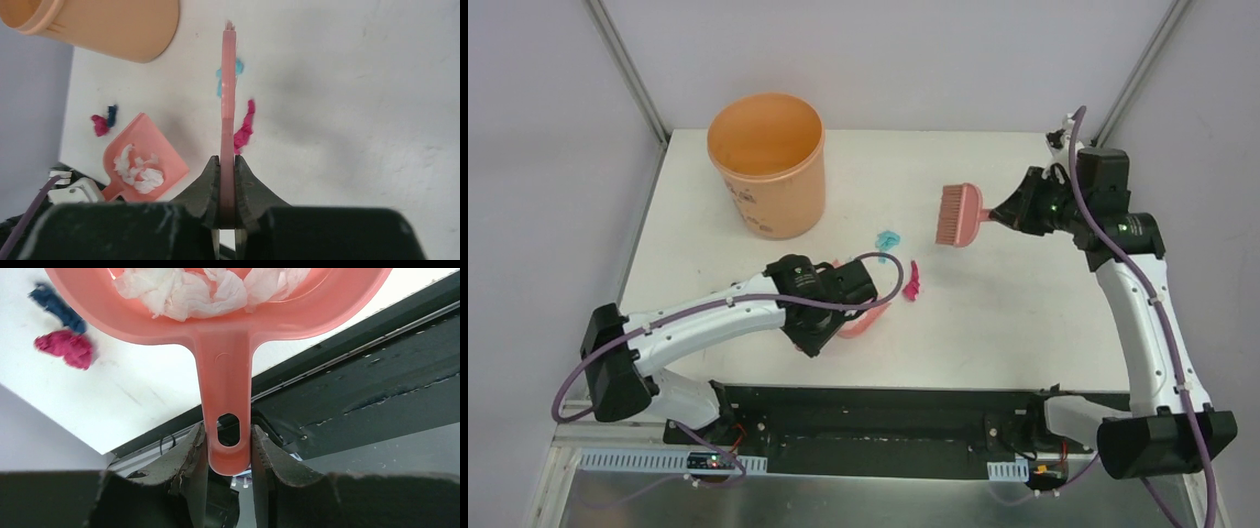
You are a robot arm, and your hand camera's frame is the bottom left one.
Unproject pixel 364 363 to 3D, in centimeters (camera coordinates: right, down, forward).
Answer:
(13.5, -3.8, 24.0)

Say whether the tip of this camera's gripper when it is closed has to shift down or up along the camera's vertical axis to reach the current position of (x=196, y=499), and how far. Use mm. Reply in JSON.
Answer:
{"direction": "down", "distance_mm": 17}

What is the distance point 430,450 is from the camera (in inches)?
11.48

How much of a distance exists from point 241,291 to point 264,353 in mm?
151

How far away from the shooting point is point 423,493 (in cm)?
3.2

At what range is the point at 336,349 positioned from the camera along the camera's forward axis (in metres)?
0.239

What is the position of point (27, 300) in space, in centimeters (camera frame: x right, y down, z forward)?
(-24.4, -11.8, 27.6)

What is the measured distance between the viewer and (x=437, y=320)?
0.204m

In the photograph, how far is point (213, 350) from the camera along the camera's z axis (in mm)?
110

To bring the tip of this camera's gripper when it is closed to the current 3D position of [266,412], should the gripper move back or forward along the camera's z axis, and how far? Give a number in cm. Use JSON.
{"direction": "forward", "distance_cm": 16.2}

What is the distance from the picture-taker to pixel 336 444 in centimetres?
31.8

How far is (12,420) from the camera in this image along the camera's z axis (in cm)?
41.3

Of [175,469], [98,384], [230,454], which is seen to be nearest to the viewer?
[175,469]

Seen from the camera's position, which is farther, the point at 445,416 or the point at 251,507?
the point at 251,507

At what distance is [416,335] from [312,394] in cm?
11.1

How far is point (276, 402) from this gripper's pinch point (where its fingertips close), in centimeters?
15.9

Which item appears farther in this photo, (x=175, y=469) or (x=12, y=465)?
(x=12, y=465)

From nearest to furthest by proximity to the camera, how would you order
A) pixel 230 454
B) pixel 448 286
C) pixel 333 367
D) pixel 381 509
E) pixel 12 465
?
pixel 381 509 → pixel 230 454 → pixel 448 286 → pixel 333 367 → pixel 12 465

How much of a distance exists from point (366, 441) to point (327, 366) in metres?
0.125

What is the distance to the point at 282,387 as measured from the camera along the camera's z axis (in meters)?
0.286

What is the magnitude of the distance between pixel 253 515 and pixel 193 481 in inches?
19.38

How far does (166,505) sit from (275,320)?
91 millimetres

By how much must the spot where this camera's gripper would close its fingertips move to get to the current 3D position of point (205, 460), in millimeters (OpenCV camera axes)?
(-11, 10, -39)

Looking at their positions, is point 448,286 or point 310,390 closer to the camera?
point 448,286

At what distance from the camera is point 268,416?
1.031 feet

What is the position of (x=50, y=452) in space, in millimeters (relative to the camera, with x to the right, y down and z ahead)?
(-349, 100, 443)

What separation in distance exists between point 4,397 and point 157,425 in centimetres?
28.8
